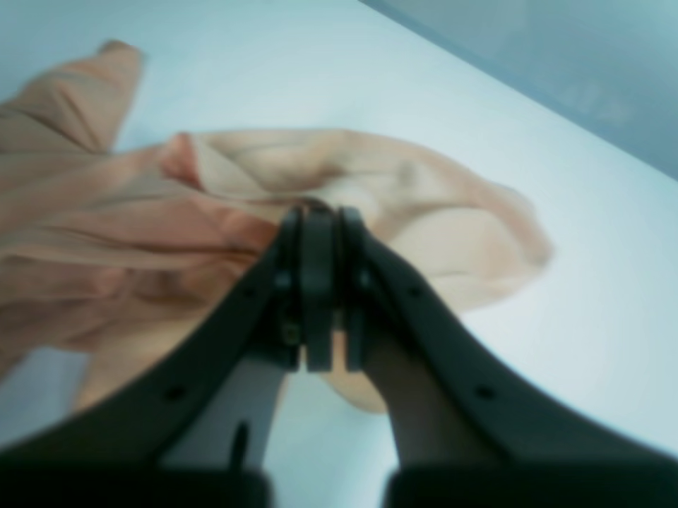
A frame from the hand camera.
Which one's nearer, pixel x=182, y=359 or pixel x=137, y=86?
Pixel x=182, y=359
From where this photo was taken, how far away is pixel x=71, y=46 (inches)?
~12.6 inches
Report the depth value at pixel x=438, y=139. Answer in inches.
~14.5 inches
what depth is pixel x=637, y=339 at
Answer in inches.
~12.4 inches
